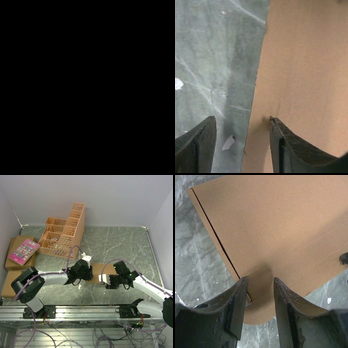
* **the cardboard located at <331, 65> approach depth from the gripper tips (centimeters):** 4.0
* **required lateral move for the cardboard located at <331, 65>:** right
